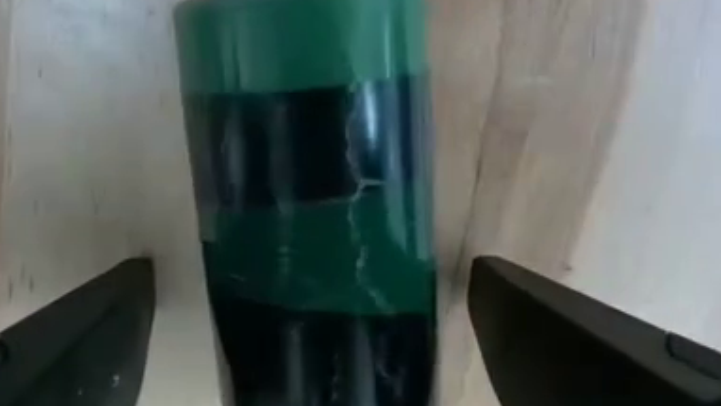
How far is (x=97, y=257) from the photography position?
0.324ft

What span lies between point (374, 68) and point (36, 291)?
6.9 cm

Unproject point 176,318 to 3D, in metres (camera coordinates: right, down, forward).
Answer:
(-0.032, 0.020, 0.105)

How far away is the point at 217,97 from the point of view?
7.4 cm

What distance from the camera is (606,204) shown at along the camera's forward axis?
4.59 inches

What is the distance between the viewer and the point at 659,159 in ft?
0.38

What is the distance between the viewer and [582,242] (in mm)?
118

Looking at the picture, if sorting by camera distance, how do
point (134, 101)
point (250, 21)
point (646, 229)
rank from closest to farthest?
point (250, 21) → point (134, 101) → point (646, 229)

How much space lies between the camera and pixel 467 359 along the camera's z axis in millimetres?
119

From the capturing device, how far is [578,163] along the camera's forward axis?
0.11 metres

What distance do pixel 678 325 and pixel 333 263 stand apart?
0.08 meters

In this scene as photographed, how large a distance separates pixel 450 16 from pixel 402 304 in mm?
48

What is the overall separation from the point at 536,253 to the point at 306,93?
0.06 m

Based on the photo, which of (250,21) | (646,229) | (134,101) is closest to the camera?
(250,21)

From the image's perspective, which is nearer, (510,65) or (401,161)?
(401,161)

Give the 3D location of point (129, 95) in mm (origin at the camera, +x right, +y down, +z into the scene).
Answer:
(-36, -17, 93)

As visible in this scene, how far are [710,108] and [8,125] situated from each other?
0.388ft

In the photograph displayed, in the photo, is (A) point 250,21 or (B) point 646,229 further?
(B) point 646,229

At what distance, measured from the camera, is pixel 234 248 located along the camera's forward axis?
7.9 centimetres

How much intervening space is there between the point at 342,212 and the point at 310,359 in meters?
0.02

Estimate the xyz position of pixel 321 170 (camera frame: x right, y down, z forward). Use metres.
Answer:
(-0.005, -0.004, 0.074)

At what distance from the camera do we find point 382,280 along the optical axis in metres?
0.08

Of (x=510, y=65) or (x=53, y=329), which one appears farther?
(x=510, y=65)
